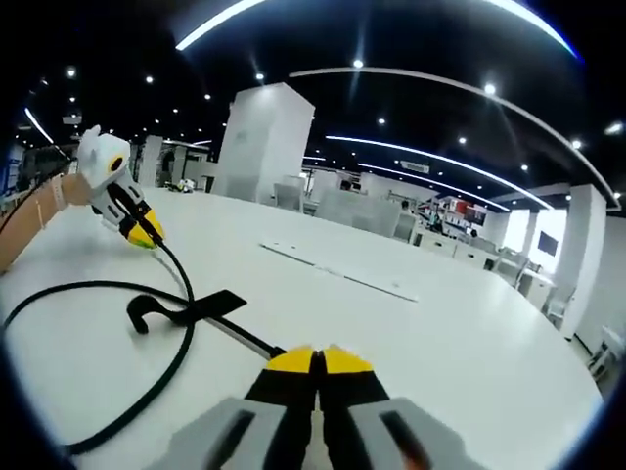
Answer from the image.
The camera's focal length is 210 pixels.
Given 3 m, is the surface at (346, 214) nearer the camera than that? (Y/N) Y.
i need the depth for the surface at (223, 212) Approximately 0.660 m.
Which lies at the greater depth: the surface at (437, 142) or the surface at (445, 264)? It would be the surface at (437, 142).
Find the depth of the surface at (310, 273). It's about 0.307 m away.
